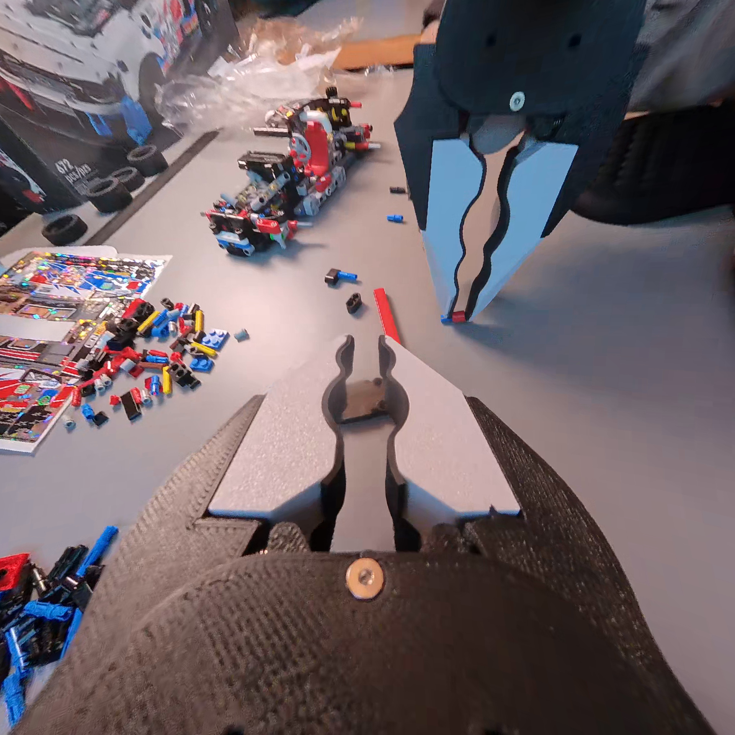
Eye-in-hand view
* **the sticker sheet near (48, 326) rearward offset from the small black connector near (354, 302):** 1.6 inches
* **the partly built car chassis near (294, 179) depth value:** 11.8 inches
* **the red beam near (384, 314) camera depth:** 8.7 inches
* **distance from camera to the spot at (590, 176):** 5.7 inches
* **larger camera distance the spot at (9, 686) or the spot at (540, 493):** the spot at (9, 686)
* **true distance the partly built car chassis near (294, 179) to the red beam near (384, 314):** 7.2 inches
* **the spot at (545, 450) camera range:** 6.5 inches
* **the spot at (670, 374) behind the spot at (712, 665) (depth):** 2.4 inches
